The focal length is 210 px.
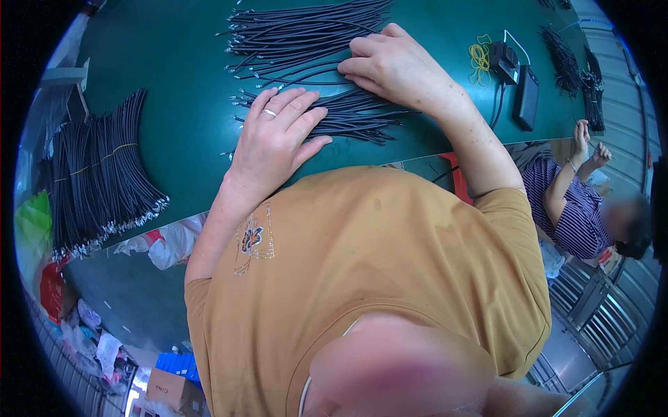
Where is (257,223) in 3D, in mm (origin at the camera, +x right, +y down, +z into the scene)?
(-92, 13, 221)

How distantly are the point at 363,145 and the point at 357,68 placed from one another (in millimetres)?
121

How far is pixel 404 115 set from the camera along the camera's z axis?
0.984 ft

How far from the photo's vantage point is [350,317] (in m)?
0.14

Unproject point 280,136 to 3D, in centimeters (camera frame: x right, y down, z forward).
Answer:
(-6.9, -8.4, 22.2)

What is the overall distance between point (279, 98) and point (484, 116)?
36.4 centimetres

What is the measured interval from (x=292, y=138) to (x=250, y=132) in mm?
53

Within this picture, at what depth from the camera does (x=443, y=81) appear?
194 mm

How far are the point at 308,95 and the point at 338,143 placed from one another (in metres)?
0.08

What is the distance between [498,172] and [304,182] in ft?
0.91

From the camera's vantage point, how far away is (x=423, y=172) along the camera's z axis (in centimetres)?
117.6

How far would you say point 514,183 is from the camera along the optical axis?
0.25 meters

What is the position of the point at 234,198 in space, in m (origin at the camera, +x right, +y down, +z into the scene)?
(-0.138, -0.016, 0.248)

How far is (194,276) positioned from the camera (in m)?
0.27

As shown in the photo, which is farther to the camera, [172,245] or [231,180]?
[172,245]

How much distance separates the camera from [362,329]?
14.3 centimetres

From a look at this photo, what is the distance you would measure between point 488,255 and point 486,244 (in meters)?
0.02

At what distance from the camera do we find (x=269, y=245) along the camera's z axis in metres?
0.20

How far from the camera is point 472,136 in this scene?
223 millimetres
